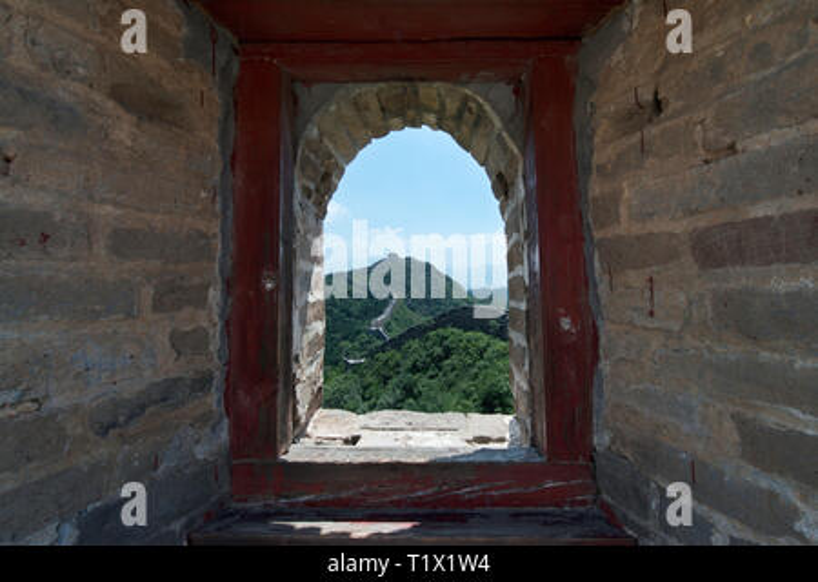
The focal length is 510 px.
**Figure out the length of the stone arch. Give it in m. Round it.**
1.2 m

**To pick up the stone arch, how wide is it across in m? Round it.**
0.7 m

**I need the width of the red wooden door frame located at (273, 301). Give it in m. Round it.**
0.9 m

**Determine the distance from the red wooden door frame located at (273, 301) to the stone arch located at (326, 177). Give it in m. Round it.**
0.6 m

